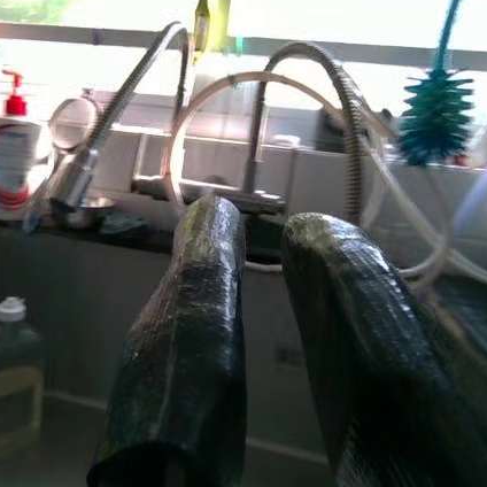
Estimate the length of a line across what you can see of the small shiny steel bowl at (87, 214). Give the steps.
True size ≈ 5.3 cm
Edge pixels: (75, 227), (105, 197)
Apparent size = √((105 − 75)² + (227 − 197)²) = 42 px
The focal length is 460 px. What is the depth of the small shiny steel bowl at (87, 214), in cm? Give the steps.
Depth = focal length × true size / apparent size = 460 × 5.3 / 42 = 58.0 cm
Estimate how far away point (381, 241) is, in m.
0.511
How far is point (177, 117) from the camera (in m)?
0.542
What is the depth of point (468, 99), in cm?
38.3
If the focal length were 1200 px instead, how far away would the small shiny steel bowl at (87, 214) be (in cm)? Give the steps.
Depth = focal length × true size / apparent size = 1200 × 5.3 / 42 = 151.4 cm
